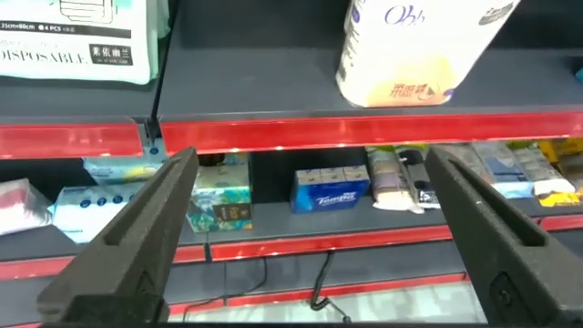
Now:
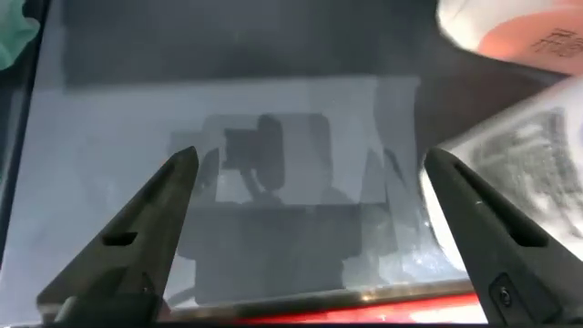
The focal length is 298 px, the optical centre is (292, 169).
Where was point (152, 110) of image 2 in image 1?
[224, 54]
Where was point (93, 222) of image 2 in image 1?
[201, 86]
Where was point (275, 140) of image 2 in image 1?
[279, 65]
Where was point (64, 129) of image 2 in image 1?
[185, 59]
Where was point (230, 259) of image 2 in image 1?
[261, 98]
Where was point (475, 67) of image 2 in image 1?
hidden
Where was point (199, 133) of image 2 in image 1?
[245, 62]
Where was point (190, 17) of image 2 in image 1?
[238, 26]
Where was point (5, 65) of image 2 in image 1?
[161, 36]
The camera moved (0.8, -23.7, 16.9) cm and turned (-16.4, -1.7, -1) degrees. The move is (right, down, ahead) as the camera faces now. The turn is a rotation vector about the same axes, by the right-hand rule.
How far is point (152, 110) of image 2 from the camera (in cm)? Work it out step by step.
In image 1: (224, 54)
Lens distortion: small
Without the rotation = (224, 54) rotated by (16.4, 1.7, 1) degrees = (225, -60)
Parallax in y = -60 − 110 = -170 px
Pixels from centre = -60 − 169 = -229 px
Depth = (focal length × move down − pixels from centre × move ahead) / parallax = (298 × (-23.7) − (-229) × 16.9) / (-170) = (-7062.6 − (-3870.1)) / (-170) = -3192.5 / (-170) = 18.8 cm
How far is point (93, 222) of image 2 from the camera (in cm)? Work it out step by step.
In image 1: (201, 86)
Lens distortion: small
Without the rotation = (201, 86) rotated by (16.4, 1.7, 1) degrees = (201, -17)
Parallax in y = -17 − 222 = -239 px
Pixels from centre = -17 − 169 = -186 px
Depth = (focal length × move down − pixels from centre × move ahead) / parallax = (298 × (-23.7) − (-186) × 16.9) / (-239) = (-7062.6 − (-3143.4)) / (-239) = -3919.2 / (-239) = 16.4 cm
